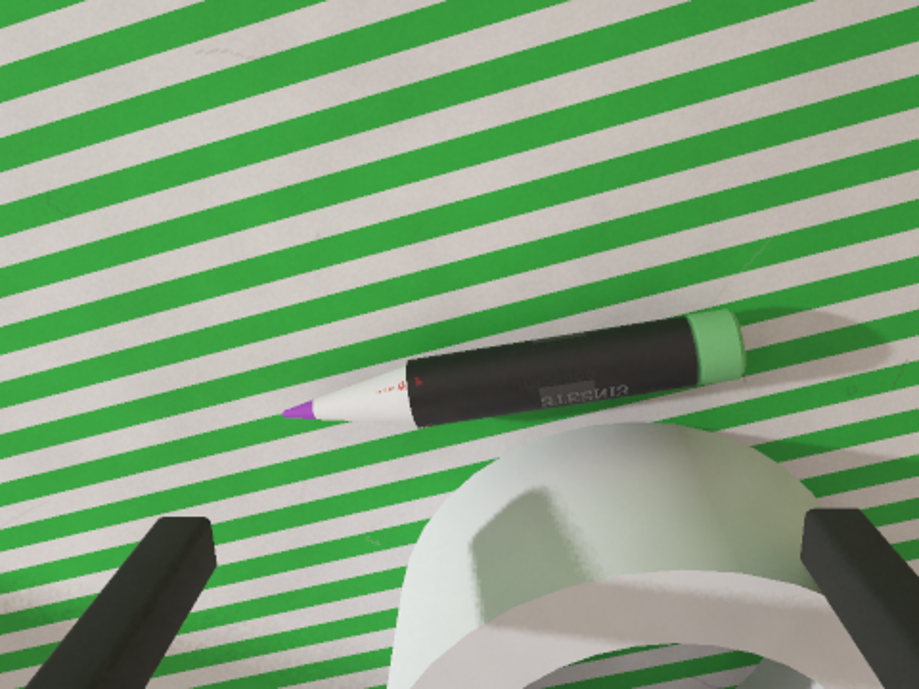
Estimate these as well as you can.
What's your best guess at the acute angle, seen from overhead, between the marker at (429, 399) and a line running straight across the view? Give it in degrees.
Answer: 11
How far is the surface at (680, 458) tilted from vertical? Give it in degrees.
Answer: 0
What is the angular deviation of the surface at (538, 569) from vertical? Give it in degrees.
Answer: 0
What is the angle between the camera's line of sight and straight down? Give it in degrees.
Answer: 24
